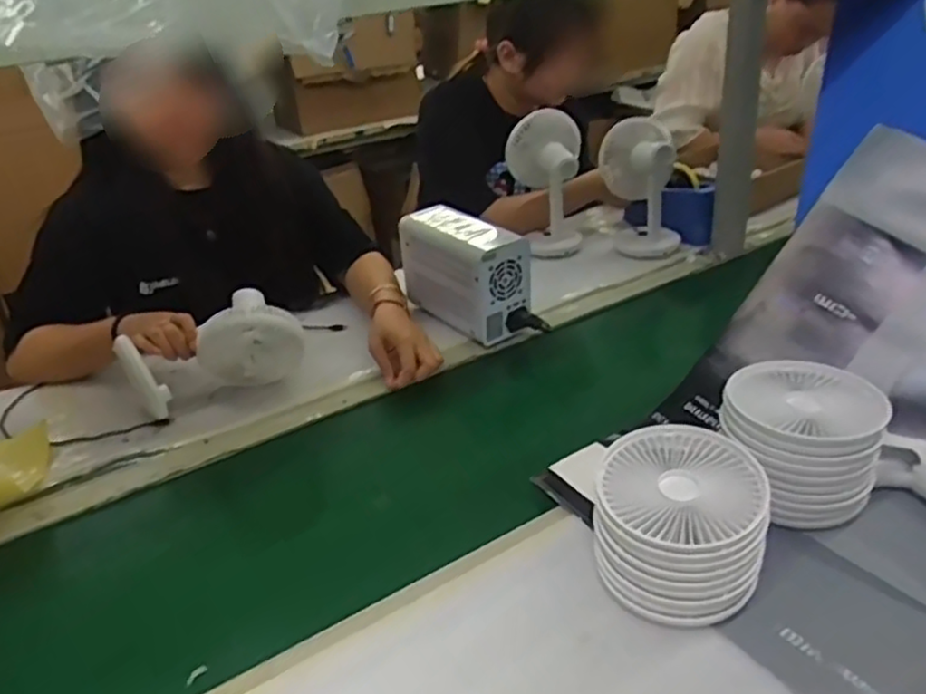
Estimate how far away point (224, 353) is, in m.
0.855
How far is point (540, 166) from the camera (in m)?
1.173
